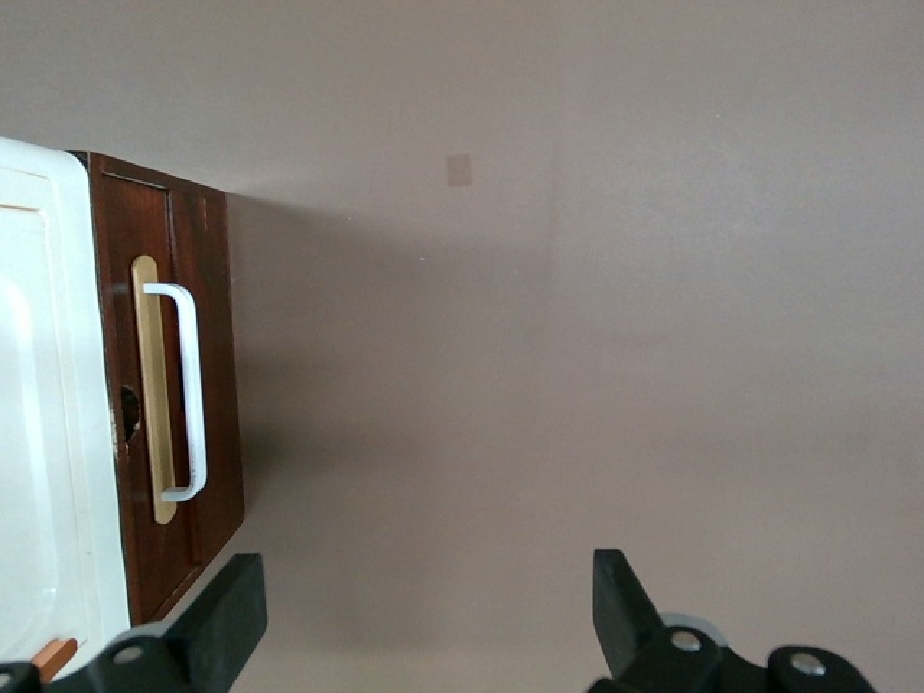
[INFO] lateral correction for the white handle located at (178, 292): left
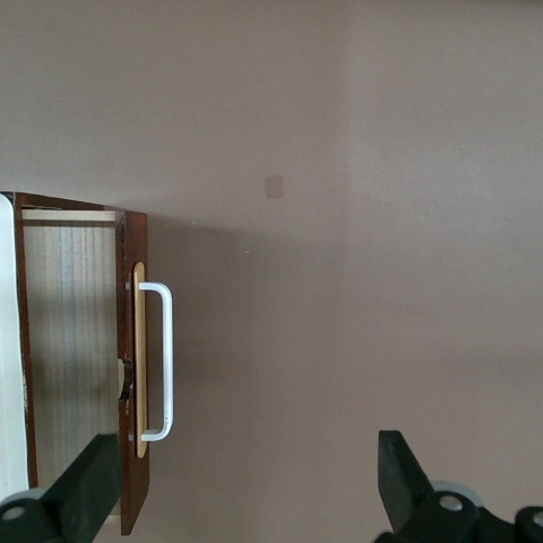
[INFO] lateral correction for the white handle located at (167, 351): left
